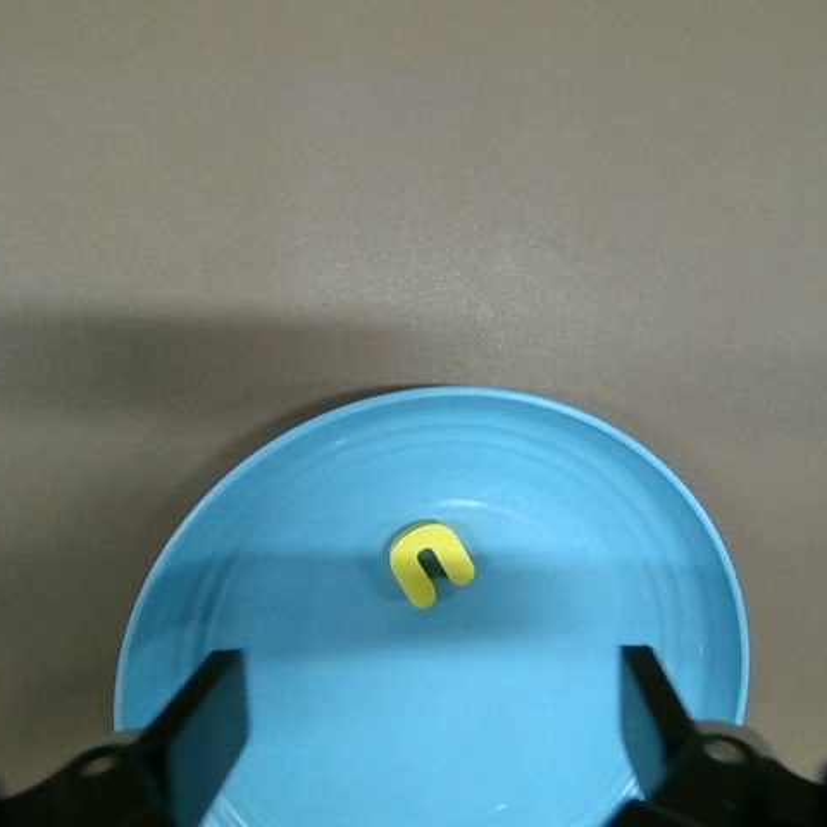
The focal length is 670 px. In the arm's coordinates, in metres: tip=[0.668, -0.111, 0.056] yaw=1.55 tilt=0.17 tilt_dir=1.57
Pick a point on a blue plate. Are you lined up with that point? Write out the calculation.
Blue plate: at (464, 710)
Spot straight below the gripper: (416, 586)
Gap right in the image: about 0.016 m
Gap up in the image: about -0.048 m
Image right, in the arm's axes = (cos(yaw), sin(yaw)) = (cos(1.55), sin(1.55)) = (0.021, 1.000)
Image up, in the arm's axes = (-sin(yaw), cos(yaw)) = (-1.000, 0.021)
Move = gap right * image right + gap up * image up = 0.016 * (0.021, 1.000) + (-0.048) * (-1.000, 0.021) = (0.048, 0.015) m
Goal = tip + move = (0.668, -0.111) + (0.048, 0.015) = (0.716, -0.096) m
Length of the move = sqrt(0.048^2 + 0.015^2) = 0.050 m
Lined up (within 0.02 m)? 0.050 >= 0.02, so no
